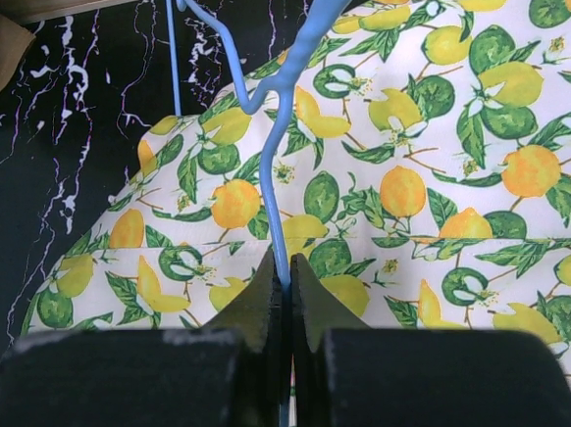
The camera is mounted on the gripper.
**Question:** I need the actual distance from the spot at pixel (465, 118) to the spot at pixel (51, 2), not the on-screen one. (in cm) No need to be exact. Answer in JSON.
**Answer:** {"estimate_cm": 31}

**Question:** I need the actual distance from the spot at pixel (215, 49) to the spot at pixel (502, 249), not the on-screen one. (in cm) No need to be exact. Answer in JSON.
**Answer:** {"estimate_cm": 22}

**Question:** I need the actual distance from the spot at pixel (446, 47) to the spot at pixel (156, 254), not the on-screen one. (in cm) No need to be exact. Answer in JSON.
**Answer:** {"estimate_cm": 16}

